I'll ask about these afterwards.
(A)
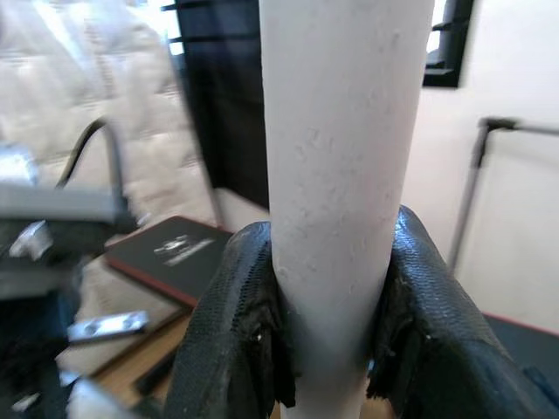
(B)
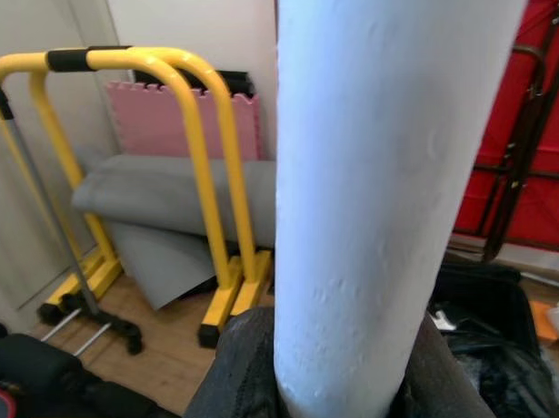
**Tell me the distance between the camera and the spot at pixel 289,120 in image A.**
5.7 centimetres

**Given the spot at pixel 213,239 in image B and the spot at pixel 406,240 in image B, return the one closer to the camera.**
The spot at pixel 406,240 in image B

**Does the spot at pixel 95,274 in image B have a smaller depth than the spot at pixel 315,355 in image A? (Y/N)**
N

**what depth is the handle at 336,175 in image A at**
5.6 centimetres

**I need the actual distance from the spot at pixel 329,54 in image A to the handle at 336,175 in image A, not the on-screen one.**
1.8 centimetres

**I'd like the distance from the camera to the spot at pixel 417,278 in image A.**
6.1 centimetres

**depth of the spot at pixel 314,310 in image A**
6.8 centimetres

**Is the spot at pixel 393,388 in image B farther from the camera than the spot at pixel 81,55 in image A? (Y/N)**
N

